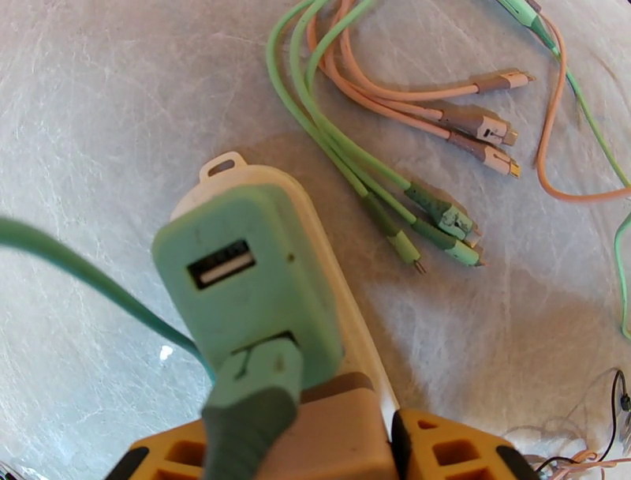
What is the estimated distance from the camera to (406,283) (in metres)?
0.135

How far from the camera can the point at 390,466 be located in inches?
2.49

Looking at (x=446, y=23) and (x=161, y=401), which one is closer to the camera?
(x=446, y=23)

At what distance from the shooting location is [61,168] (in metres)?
0.121

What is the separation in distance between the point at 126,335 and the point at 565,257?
0.735ft

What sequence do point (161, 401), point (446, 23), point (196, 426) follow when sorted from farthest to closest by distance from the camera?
point (161, 401) > point (446, 23) > point (196, 426)

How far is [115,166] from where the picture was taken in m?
0.123

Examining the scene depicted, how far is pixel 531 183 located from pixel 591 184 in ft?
0.170

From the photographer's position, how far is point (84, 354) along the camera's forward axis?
5.38 inches

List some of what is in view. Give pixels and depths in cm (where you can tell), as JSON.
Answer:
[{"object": "white socket strip", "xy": [360, 332]}, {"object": "green plug", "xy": [244, 291], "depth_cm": 5.6}]

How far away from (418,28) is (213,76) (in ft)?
0.305

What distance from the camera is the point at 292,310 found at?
5.8 cm

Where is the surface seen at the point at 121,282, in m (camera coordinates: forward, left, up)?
(0.131, 0.089, -0.013)

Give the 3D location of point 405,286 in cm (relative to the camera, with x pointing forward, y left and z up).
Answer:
(13.5, -3.6, -1.4)

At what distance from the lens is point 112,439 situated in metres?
0.146

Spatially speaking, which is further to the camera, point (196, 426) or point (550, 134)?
point (550, 134)

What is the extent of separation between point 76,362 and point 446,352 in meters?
0.194

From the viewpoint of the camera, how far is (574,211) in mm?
132
